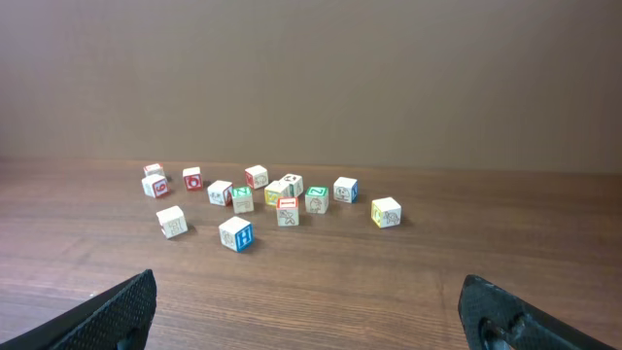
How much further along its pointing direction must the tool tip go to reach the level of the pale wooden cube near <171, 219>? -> 0.30 meters
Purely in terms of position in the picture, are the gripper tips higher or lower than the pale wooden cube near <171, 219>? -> lower
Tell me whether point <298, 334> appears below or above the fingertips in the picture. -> below
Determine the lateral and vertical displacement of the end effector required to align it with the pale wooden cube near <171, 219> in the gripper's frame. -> 0.19 meters left / 0.17 meters down
